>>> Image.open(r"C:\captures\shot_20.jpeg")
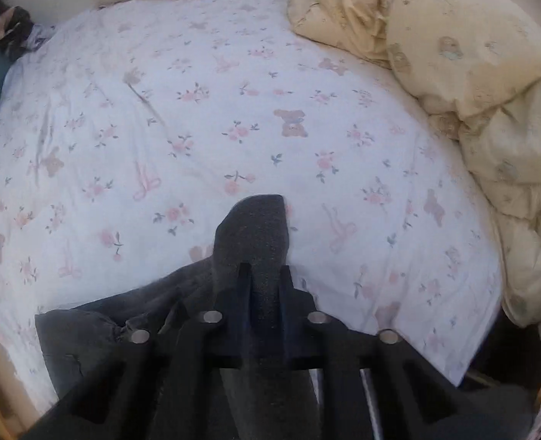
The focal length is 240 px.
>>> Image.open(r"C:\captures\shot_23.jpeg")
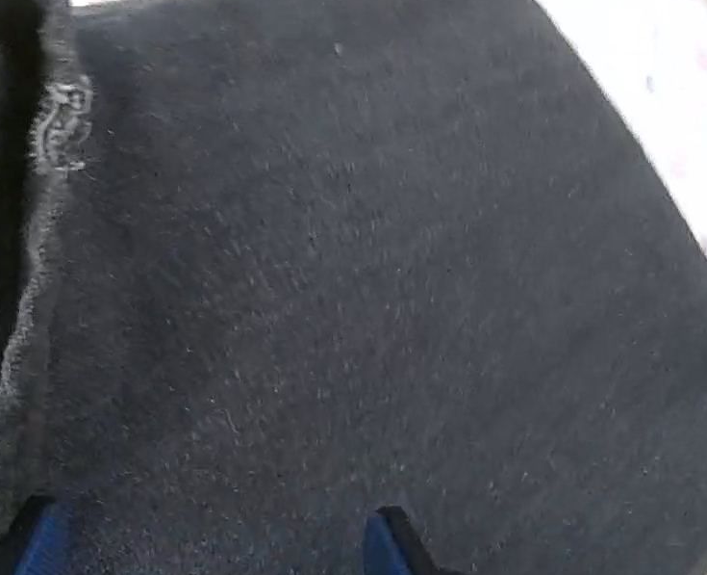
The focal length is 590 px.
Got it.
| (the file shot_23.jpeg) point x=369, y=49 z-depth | 0.179 metres |
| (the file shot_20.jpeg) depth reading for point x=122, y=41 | 0.379 metres |
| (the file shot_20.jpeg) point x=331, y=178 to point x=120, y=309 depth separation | 0.117 metres |
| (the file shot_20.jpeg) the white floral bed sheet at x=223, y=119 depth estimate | 0.316 metres |
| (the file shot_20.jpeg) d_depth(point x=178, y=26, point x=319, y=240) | 0.129 metres |
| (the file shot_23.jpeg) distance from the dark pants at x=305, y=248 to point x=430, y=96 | 0.073 metres |
